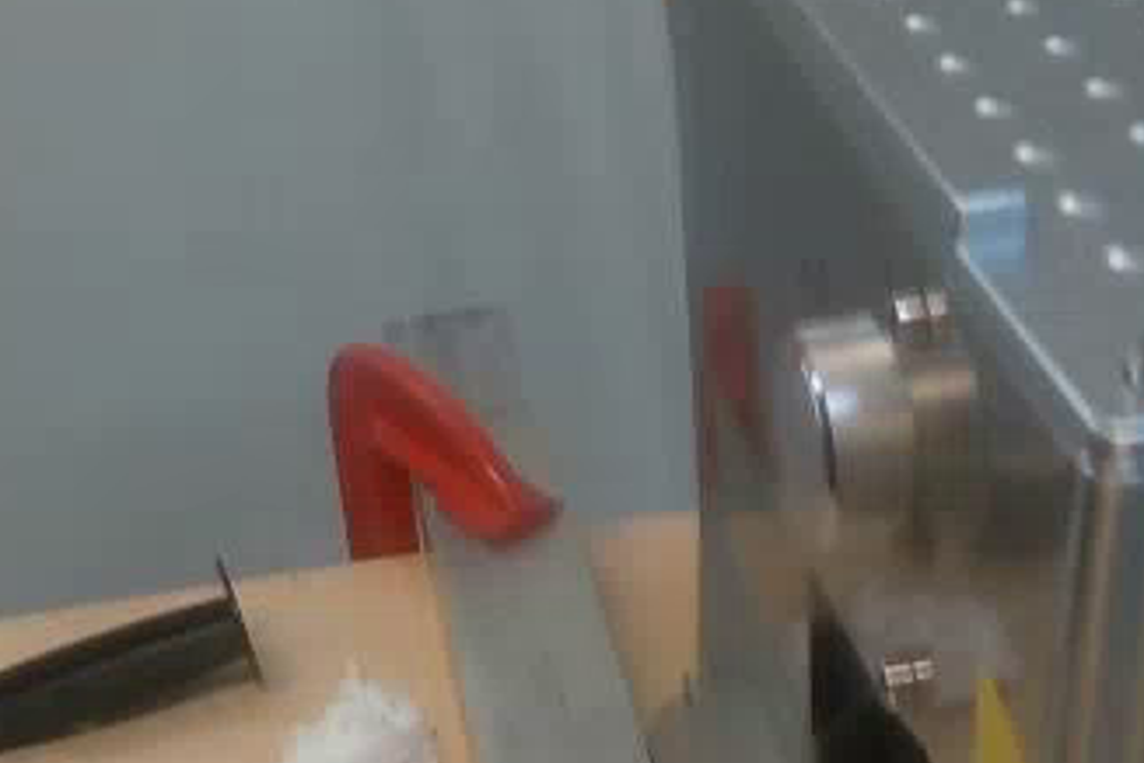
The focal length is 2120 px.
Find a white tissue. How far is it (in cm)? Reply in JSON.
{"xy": [355, 747], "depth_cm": 70.8}
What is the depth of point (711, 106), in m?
0.45
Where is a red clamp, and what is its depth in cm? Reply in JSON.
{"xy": [425, 449], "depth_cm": 77.1}
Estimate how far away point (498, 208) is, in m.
1.09
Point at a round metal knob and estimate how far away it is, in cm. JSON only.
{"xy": [879, 414], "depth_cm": 34.1}
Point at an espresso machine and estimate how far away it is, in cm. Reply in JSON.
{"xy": [1124, 309], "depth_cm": 28.6}
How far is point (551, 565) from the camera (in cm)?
73.0
